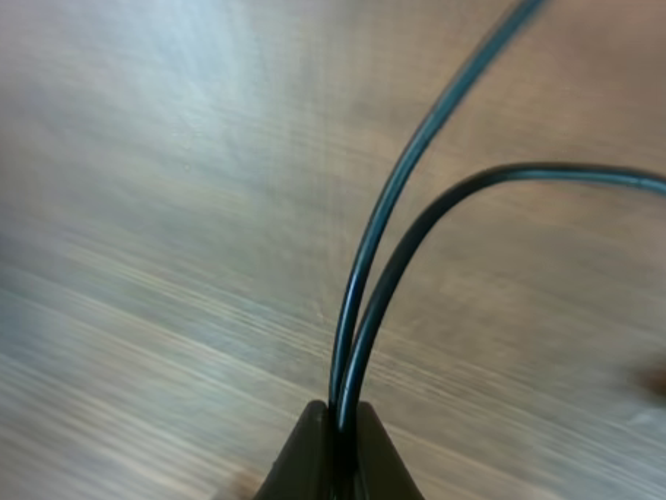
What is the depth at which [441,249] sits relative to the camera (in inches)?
6.02

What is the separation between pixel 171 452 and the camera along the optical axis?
0.669 ft

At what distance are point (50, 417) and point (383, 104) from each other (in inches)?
8.11

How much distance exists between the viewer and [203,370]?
0.19 metres

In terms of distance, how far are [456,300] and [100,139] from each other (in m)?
0.14

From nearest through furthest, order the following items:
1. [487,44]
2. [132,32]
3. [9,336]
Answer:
1. [487,44]
2. [132,32]
3. [9,336]

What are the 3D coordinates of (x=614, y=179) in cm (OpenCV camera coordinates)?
(8.1, -2.0, 13.4)

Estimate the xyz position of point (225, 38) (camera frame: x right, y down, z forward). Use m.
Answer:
(-0.036, -0.071, 0.160)

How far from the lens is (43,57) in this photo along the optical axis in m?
0.18

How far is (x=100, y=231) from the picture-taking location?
0.19m

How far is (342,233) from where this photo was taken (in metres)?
0.16

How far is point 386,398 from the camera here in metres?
0.17

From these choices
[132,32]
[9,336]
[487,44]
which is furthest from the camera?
[9,336]

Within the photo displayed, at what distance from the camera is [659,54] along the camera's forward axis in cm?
12.5

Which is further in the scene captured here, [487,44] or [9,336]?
[9,336]

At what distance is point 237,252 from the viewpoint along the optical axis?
0.573ft

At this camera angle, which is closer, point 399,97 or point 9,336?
point 399,97

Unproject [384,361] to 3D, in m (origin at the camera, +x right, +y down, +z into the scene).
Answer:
(0.018, 0.039, 0.166)

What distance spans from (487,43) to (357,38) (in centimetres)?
3.9

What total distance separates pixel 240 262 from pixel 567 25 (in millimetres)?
128

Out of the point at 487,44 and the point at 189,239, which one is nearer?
the point at 487,44

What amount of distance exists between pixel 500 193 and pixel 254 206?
3.26 inches

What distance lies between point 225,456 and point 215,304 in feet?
0.22
